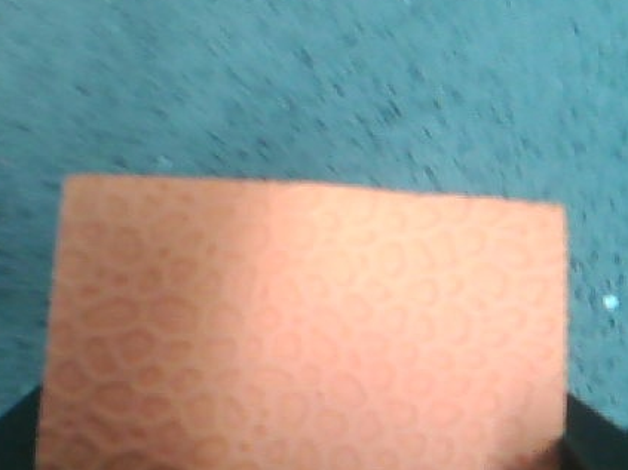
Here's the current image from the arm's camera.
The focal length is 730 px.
Prompt: Tell me whether the spot at pixel <112, 209> is closer to the camera than the spot at pixel <340, 137>.
Response: yes

Prompt: Let me know the depth of the orange block seen at <305, 381>. Reply in plain English. Not visible? Then just say "absent".
Response: The orange block seen at <305, 381> sits about 8.4 centimeters away.

